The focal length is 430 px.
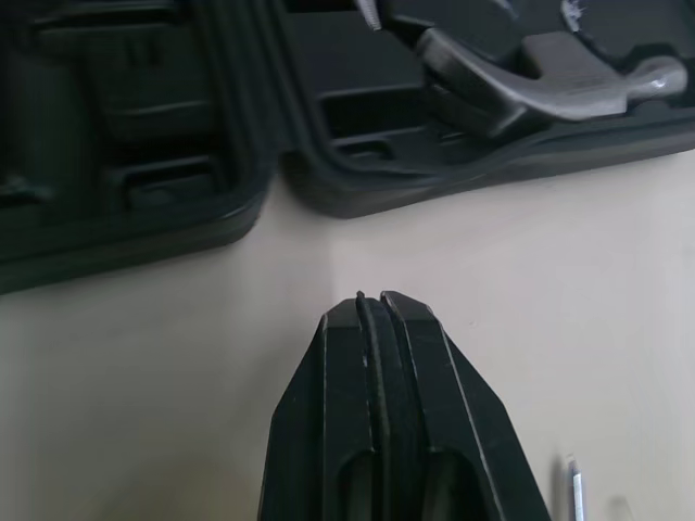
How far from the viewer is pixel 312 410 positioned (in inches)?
2.46

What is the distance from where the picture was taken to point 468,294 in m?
0.131

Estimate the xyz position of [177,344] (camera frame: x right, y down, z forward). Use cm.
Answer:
(-4.2, 2.0, 10.5)

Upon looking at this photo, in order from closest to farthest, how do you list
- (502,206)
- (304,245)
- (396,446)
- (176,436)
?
(396,446) < (176,436) < (304,245) < (502,206)

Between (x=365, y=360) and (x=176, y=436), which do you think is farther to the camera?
(x=176, y=436)

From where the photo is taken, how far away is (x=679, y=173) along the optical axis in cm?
17.7

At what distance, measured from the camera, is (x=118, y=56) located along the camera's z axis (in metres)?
0.109

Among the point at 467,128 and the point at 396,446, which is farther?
the point at 467,128

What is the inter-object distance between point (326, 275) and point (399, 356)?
0.180ft

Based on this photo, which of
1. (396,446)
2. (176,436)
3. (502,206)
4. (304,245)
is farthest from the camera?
(502,206)

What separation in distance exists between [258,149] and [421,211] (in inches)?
2.22

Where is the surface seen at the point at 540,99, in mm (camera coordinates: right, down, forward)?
(57, -49, 125)

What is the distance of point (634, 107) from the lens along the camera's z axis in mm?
140

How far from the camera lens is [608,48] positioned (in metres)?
0.152

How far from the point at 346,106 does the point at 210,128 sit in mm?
38

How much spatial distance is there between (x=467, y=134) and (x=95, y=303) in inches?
4.45

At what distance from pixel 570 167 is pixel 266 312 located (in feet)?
0.379

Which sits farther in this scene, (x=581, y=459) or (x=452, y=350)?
(x=581, y=459)

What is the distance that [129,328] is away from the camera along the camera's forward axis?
0.340ft

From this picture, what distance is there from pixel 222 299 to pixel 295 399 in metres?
0.054

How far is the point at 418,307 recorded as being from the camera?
0.080 metres

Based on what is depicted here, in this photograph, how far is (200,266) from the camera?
0.112 m

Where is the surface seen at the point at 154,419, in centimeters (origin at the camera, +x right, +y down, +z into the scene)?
(-4.5, 3.7, 9.9)
